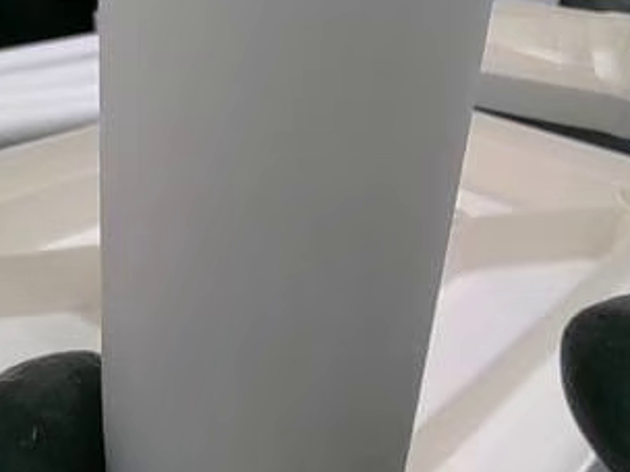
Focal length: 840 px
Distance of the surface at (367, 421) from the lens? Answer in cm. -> The camera depth at the surface at (367, 421) is 8.3 centimetres.
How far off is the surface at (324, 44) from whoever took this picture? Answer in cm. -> The distance between the lens and the surface at (324, 44) is 6.8 centimetres.
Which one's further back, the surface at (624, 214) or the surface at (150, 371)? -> Of the surface at (624, 214) and the surface at (150, 371), the more remote from the camera is the surface at (624, 214).
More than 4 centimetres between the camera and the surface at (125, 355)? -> Yes.
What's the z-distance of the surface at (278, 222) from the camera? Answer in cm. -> Looking through the camera, the surface at (278, 222) is about 7.1 centimetres away.
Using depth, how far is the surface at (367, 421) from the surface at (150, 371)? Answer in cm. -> The direct distance between the surface at (367, 421) and the surface at (150, 371) works out to 2.2 centimetres.
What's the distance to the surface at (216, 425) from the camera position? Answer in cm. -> The surface at (216, 425) appears at a camera distance of 7.7 centimetres.
